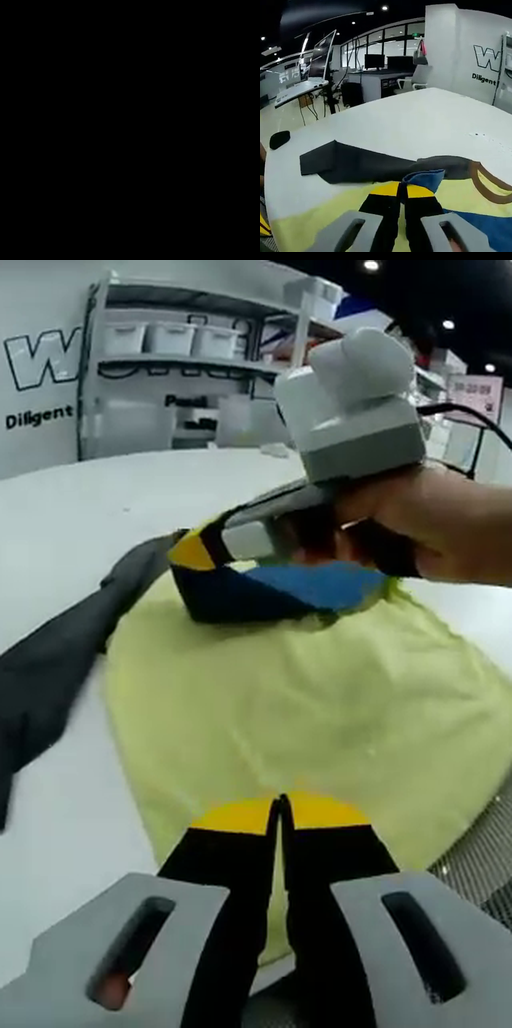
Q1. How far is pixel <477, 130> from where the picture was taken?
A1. 0.338 metres.

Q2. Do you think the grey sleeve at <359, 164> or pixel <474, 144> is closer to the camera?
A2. Closer: the grey sleeve at <359, 164>

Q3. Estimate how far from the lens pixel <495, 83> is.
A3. I'd estimate 1.482 metres.

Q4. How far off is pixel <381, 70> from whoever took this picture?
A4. It's roughly 2.774 metres from the lens.

